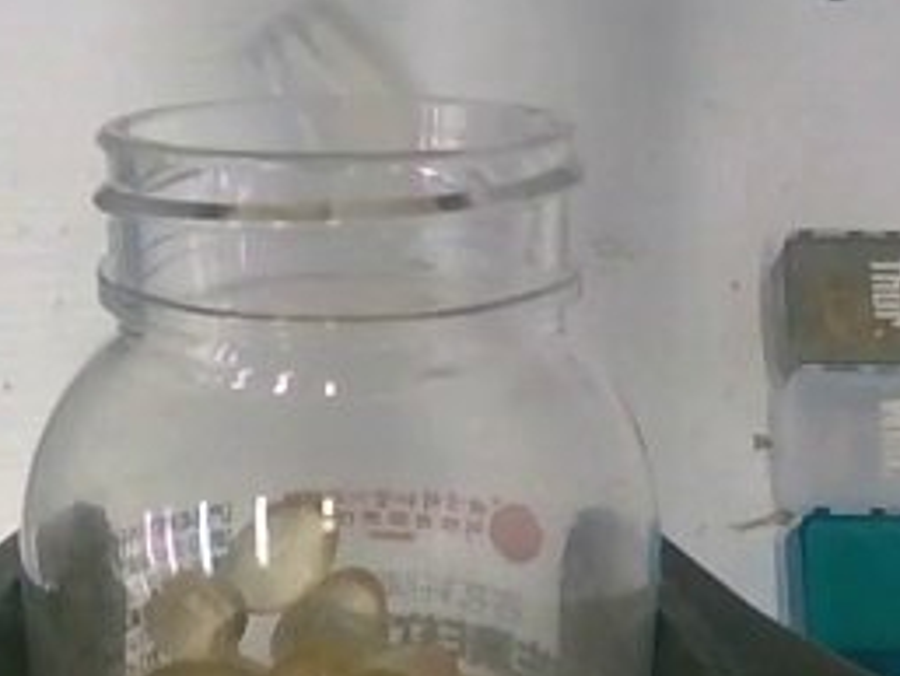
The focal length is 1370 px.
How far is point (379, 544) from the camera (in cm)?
8.8
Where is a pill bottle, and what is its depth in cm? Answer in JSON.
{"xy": [341, 534], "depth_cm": 8.7}
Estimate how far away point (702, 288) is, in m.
0.30
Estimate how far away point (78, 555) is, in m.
0.10
